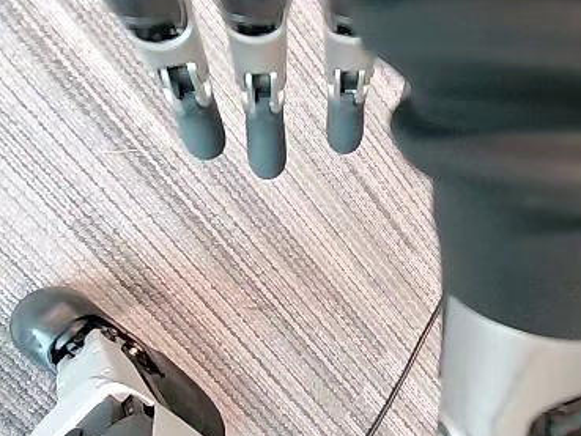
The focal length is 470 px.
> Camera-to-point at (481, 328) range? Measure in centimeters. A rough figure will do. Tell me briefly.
Close to 6 centimetres.
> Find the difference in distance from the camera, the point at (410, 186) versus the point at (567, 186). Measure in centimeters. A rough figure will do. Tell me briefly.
About 50 centimetres further away.
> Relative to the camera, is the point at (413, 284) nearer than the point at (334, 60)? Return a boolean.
false
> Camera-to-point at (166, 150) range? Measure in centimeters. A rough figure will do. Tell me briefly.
Maybe 45 centimetres.
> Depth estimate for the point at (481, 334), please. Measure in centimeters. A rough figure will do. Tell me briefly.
About 6 centimetres from the camera.
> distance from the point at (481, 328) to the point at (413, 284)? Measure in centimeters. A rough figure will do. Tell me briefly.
I'd say 47 centimetres.
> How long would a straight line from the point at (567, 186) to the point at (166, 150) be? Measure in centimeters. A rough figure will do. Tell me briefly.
Best guess: 42 centimetres.
